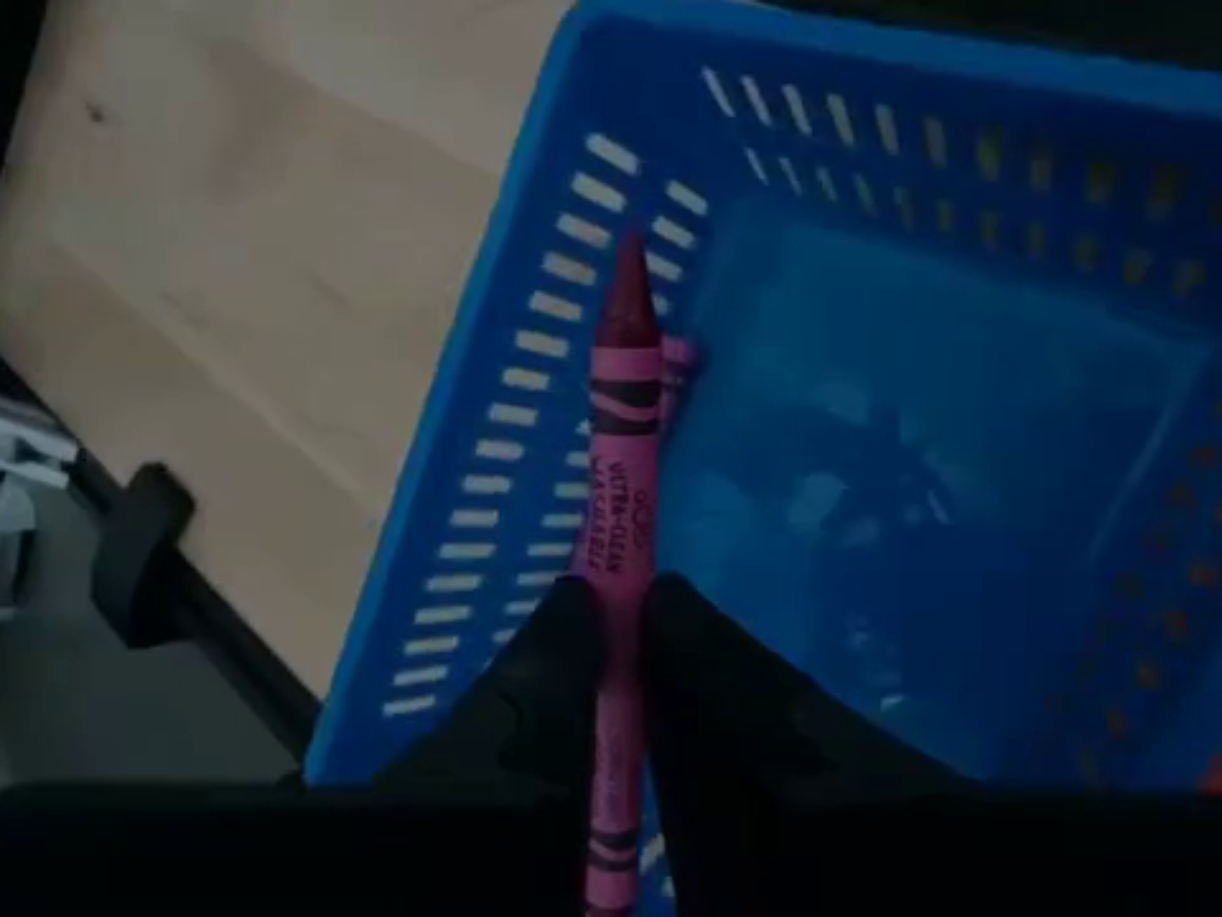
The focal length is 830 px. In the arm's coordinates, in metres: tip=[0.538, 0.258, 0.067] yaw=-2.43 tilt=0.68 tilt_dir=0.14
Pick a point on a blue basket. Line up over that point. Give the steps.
Blue basket: at (943, 436)
Spot straight below the gripper: (788, 552)
Gap right in the picture ≈ 0.028 m
Gap up in the picture ≈ 0.022 m
Picture right, in the arm's axes = (cos(yaw), sin(yaw)) = (cos(-2.43), sin(-2.43)) = (-0.757, -0.653)
Picture up, in the arm's axes = (-sin(yaw), cos(yaw)) = (0.653, -0.757)
Move = gap right * picture right + gap up * picture up = 0.028 * (-0.757, -0.653) + 0.022 * (0.653, -0.757) = (-0.007, -0.035) m
Goal = tip + move = (0.538, 0.258) + (-0.007, -0.035) = (0.531, 0.223) m
Length of the move = sqrt((-0.007)^2 + (-0.035)^2) = 0.036 m
Lined up to begin with (within 0.02 m)? 0.036 >= 0.02, so no
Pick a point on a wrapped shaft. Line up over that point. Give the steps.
Wrapped shaft: at (609, 584)
Spot straight below the gripper: (788, 552)
Gap right in the picture ≈ 0.005 m (as if seen from straight overhead; perspective puts the point's pixel left of the landing spot)
Gap up in the picture ≈ 0.005 m (as if seen from straight overhead; perspective puts the point's pixel below the landing spot)
Picture right, in the arm's axes = (cos(yaw), sin(yaw)) = (cos(-2.43), sin(-2.43)) = (-0.757, -0.653)
Picture up, in the arm's axes = (-sin(yaw), cos(yaw)) = (0.653, -0.757)
Move = gap right * picture right + gap up * picture up = 0.005 * (-0.757, -0.653) + 0.005 * (0.653, -0.757) = (-0.001, -0.007) m
Goal = tip + move = (0.538, 0.258) + (-0.001, -0.007) = (0.537, 0.251) m
Length of the move = sqrt((-0.001)^2 + (-0.007)^2) = 0.007 m
Lined up to begin with (within 0.02 m)? 0.007 < 0.02, so yes
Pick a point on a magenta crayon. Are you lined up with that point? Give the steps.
Magenta crayon: at (627, 436)
Spot straight below the gripper: (788, 552)
Gap right in the picture ≈ 0.008 m (as if seen from straight overhead; perspective puts the point's pixel left of the landing spot)
Gap up in the picture ≈ 0.021 m
Picture right, in the arm's axes = (cos(yaw), sin(yaw)) = (cos(-2.43), sin(-2.43)) = (-0.757, -0.653)
Picture up, in the arm's axes = (-sin(yaw), cos(yaw)) = (0.653, -0.757)
Move = gap right * picture right + gap up * picture up = 0.008 * (-0.757, -0.653) + 0.021 * (0.653, -0.757) = (0.008, -0.021) m
Goal = tip + move = (0.538, 0.258) + (0.008, -0.021) = (0.546, 0.237) m
Length of the move = sqrt(0.008^2 + (-0.021)^2) = 0.022 m
Lined up (within 0.02 m)? 0.022 >= 0.02, so no
